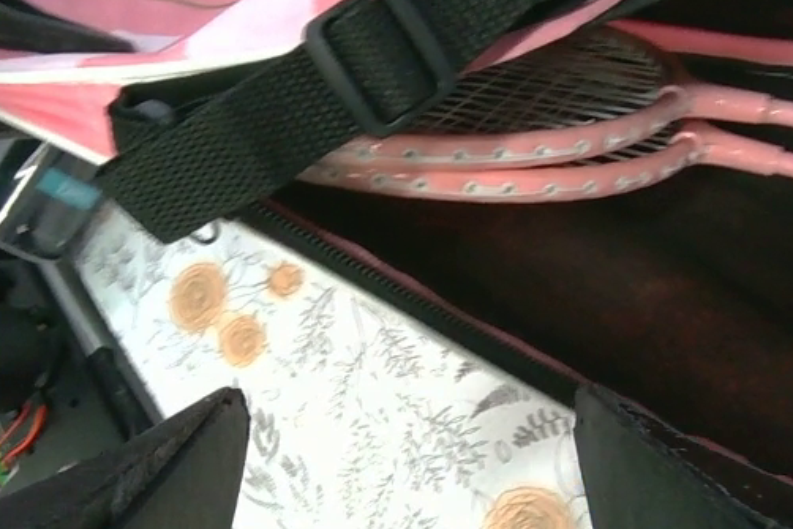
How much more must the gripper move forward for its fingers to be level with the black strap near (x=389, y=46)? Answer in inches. 1.4 inches
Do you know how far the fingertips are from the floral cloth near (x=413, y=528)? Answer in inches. 6.6 inches
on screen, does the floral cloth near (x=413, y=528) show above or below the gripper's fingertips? below
